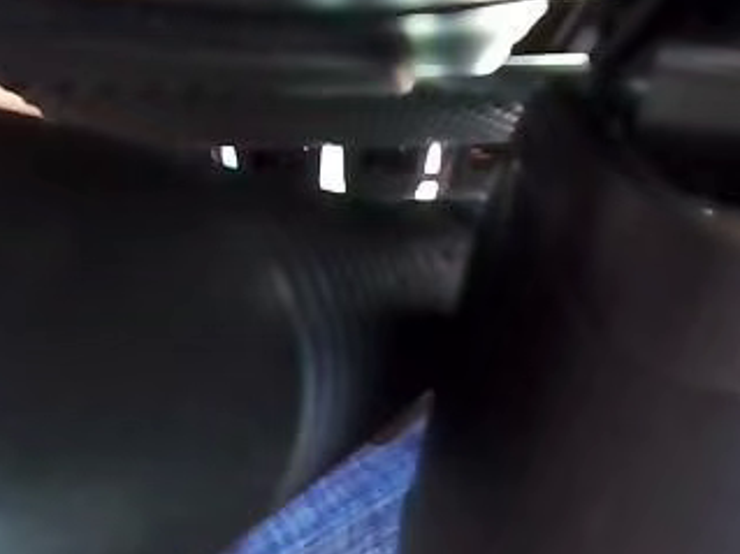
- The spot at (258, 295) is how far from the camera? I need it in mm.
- 56 mm
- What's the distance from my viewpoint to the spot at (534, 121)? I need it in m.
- 0.057 m
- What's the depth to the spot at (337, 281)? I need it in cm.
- 6.3 cm
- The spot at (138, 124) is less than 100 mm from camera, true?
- yes
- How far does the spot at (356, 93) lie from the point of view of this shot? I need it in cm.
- 6.7 cm
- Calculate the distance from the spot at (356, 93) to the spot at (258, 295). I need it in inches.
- 0.9 in
